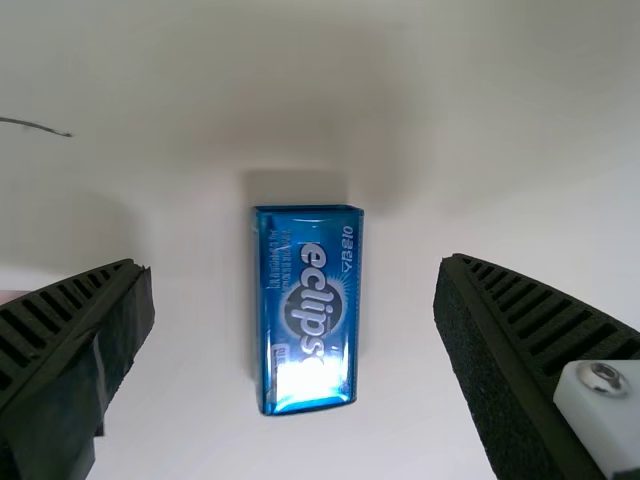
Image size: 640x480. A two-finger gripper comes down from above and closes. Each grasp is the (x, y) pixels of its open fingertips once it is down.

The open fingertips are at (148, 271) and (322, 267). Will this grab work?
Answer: No

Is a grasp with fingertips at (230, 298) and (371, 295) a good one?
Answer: Yes

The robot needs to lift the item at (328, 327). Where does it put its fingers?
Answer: [[224, 308], [376, 296]]

